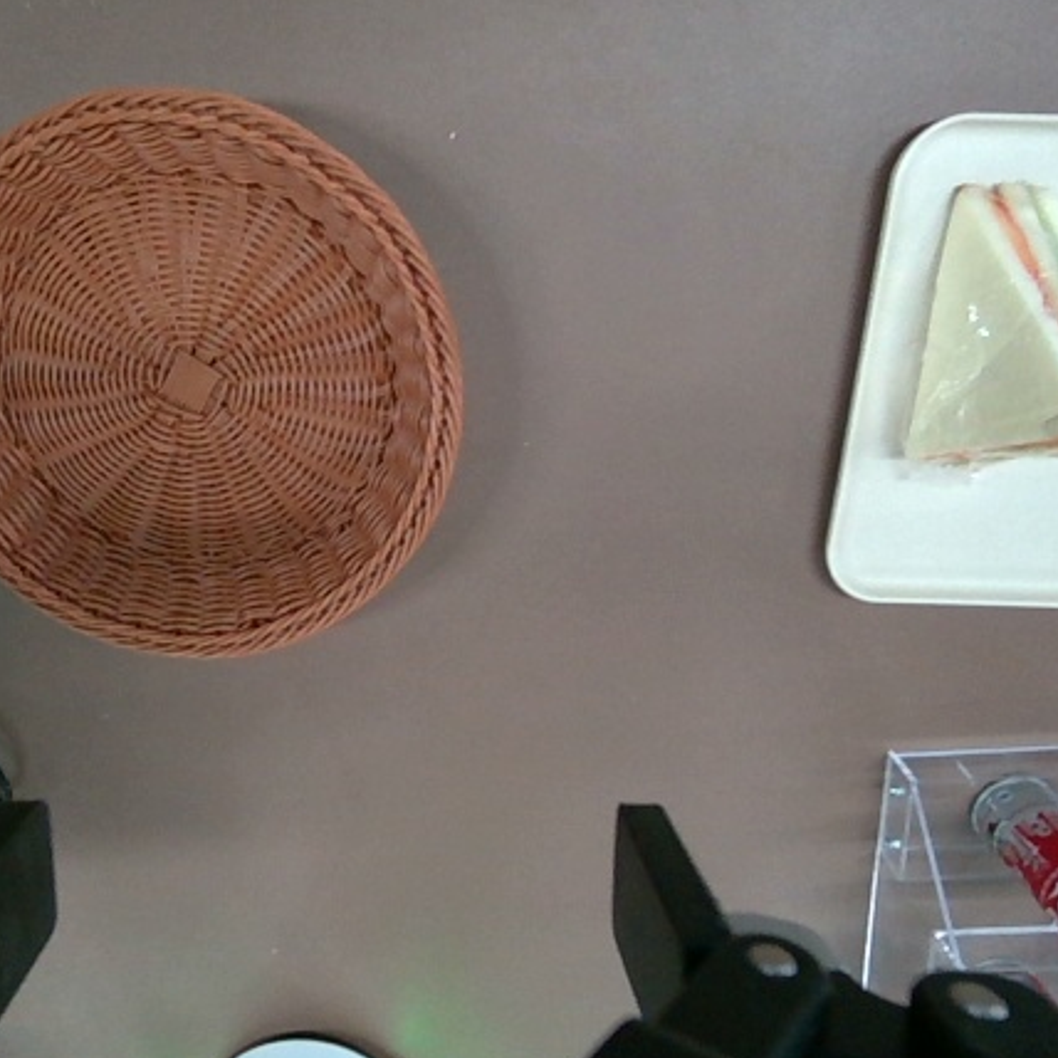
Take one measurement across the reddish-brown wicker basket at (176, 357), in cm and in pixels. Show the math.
Actual size ≈ 29.0 cm
Edges: (177, 92), (177, 653)
Size in the image = 653 − 92 = 561 px
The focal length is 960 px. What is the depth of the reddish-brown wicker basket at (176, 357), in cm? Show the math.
Depth = focal length × actual size / size in the image = 960 × 29.0 / 561 = 49.6 cm
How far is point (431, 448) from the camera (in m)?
0.488
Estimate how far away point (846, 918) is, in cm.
64.8
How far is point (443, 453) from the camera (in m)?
0.490
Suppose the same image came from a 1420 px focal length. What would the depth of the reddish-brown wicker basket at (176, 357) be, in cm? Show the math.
Depth = focal length × actual size / size in the image = 1420 × 29.0 / 561 = 73.4 cm
